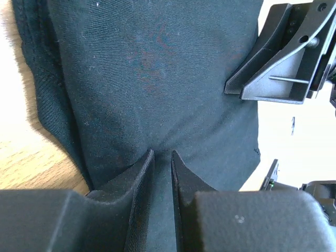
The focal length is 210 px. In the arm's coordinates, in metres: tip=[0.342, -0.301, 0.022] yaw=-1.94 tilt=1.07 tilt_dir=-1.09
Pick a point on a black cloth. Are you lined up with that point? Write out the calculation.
Black cloth: pixel (157, 63)
Going straight down, the gripper lands at: (156, 150)
Offset right in the picture ≈ -0.001 m
Offset up in the picture ≈ 0.062 m
Picture right, in the arm's axes = (cos(yaw), sin(yaw)) = (cos(-1.94), sin(-1.94)) = (-0.361, -0.933)
Picture up, in the arm's axes = (-sin(yaw), cos(yaw)) = (0.933, -0.361)
Move = offset right * picture right + offset up * picture up = -0.001 * (-0.361, -0.933) + 0.062 * (0.933, -0.361) = (0.058, -0.021) m
Target = tip + move = (0.342, -0.301) + (0.058, -0.021) = (0.400, -0.322) m
Length of the move = sqrt(0.058^2 + (-0.021)^2) = 0.062 m
Lined up (within 0.02 m)? 0.062 >= 0.02, so no
